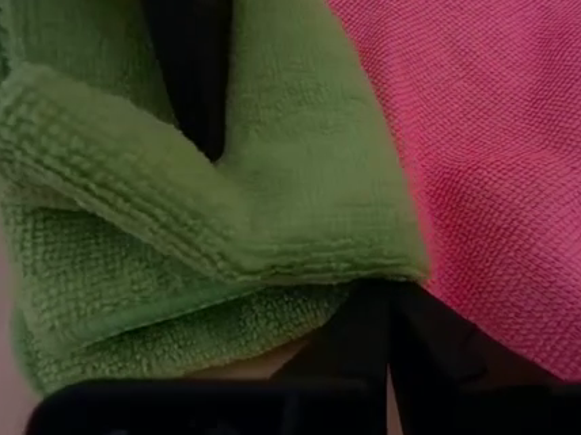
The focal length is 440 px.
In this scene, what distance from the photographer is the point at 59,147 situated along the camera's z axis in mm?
94

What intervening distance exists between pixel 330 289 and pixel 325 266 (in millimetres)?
15

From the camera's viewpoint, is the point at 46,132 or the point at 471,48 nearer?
the point at 46,132

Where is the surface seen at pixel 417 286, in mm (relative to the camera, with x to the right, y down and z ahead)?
(28, 15, 93)

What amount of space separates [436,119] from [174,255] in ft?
0.299

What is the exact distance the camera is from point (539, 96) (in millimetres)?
131

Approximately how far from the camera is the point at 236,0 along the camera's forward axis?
0.428ft

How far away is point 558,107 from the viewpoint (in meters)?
0.127

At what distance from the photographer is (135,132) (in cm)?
10.0

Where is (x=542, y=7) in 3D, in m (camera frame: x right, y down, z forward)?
(0.093, -0.078, 0.151)

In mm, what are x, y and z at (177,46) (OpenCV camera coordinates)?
(-25, -39, 103)

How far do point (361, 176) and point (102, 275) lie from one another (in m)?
0.067

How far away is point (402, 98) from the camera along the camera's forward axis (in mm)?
145

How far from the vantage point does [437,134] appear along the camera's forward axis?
0.446ft

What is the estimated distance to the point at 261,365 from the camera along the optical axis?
12.0 cm

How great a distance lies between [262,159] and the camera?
11.3cm

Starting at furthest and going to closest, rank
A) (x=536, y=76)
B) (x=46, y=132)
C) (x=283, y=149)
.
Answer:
(x=536, y=76) → (x=283, y=149) → (x=46, y=132)

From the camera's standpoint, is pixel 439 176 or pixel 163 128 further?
pixel 439 176

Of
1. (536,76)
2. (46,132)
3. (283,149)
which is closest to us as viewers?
(46,132)

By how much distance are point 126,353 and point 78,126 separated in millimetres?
59

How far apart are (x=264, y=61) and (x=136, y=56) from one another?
3.2cm

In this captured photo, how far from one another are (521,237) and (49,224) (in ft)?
0.386
